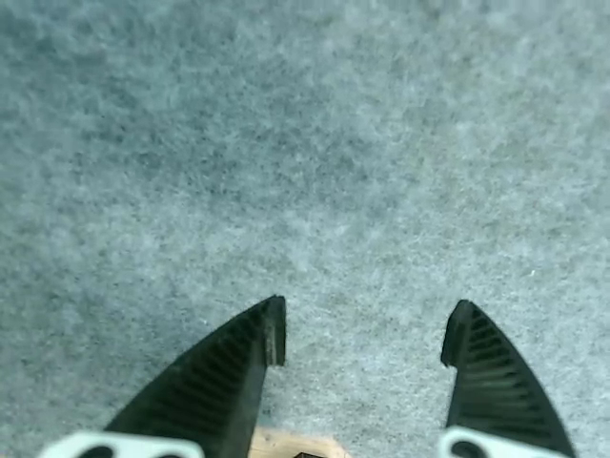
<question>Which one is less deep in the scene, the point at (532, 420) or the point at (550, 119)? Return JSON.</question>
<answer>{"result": "point at (532, 420)"}</answer>
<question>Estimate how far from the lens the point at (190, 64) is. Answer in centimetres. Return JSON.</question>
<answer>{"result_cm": 13.1}</answer>
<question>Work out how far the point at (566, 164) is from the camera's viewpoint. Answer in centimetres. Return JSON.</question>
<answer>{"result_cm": 14.1}</answer>
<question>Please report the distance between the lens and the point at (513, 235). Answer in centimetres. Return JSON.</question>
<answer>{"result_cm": 15.0}</answer>
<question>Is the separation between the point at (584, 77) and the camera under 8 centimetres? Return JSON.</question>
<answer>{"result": false}</answer>
